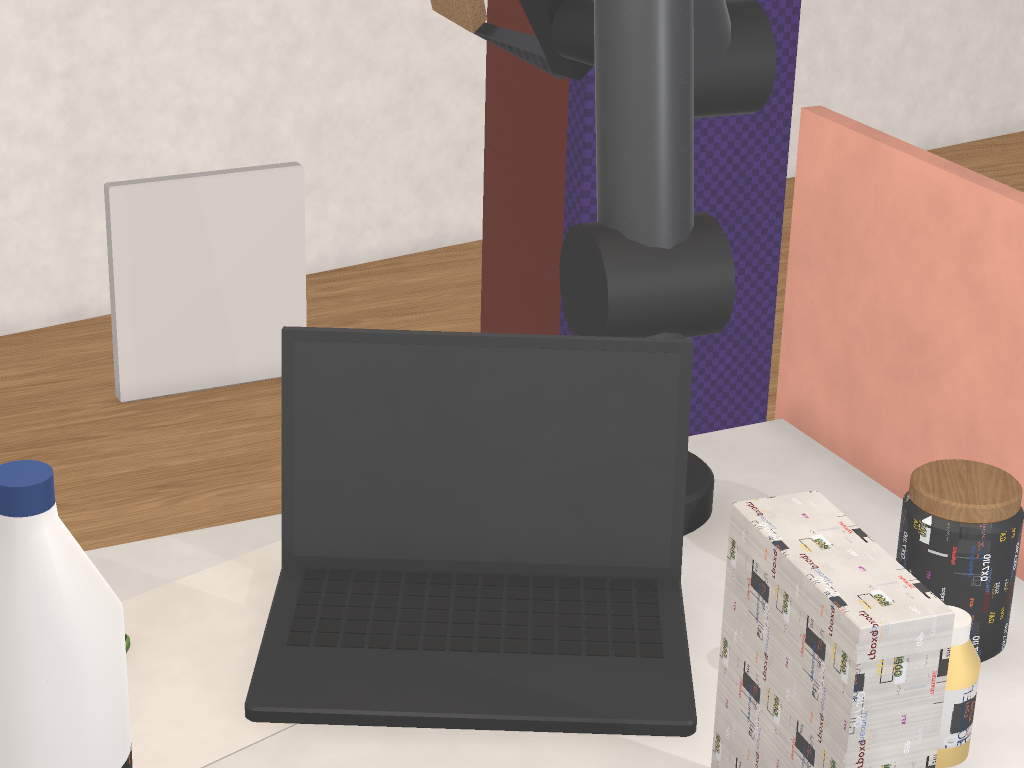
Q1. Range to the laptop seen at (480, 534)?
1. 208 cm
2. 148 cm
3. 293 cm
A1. 2. 148 cm

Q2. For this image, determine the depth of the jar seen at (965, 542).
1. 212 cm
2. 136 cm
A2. 2. 136 cm

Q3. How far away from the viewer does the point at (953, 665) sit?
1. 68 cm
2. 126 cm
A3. 2. 126 cm

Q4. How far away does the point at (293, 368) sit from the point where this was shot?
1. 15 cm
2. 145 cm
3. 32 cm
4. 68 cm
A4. 2. 145 cm

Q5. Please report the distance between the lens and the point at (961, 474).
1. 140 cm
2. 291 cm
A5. 1. 140 cm

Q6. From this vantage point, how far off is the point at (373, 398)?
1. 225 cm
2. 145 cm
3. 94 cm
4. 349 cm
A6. 2. 145 cm

